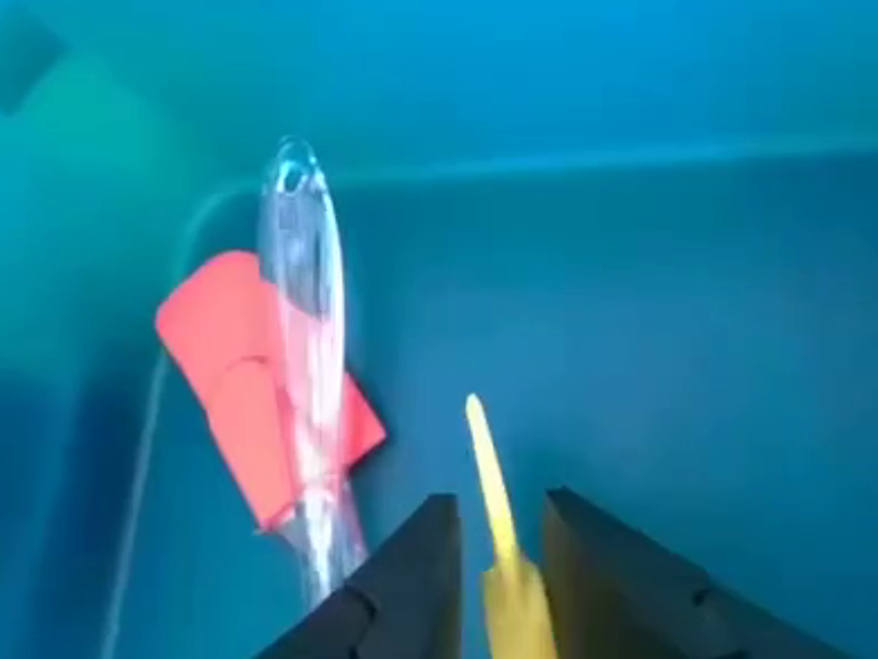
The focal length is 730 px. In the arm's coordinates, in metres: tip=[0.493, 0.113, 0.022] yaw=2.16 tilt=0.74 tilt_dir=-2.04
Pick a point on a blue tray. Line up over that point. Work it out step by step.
Blue tray: at (739, 205)
Going straight down, the gripper lands at: (509, 521)
Offset right in the picture ≈ 0.039 m
Offset up in the picture ≈ 0.053 m
Picture right, in the arm's axes = (cos(yaw), sin(yaw)) = (cos(2.16), sin(2.16)) = (-0.556, 0.831)
Picture up, in the arm's axes = (-sin(yaw), cos(yaw)) = (-0.831, -0.556)
Move = offset right × picture right + offset up × picture up = 0.039 × (-0.556, 0.831) + 0.053 × (-0.831, -0.556) = (-0.066, 0.003) m
Goal = tip + move = (0.493, 0.113) + (-0.066, 0.003) = (0.427, 0.116) m
Length of the move = √((-0.066)² + 0.003²) = 0.066 m
Lined up before moving (within 0.02 m)? 0.066 ≥ 0.02, so no
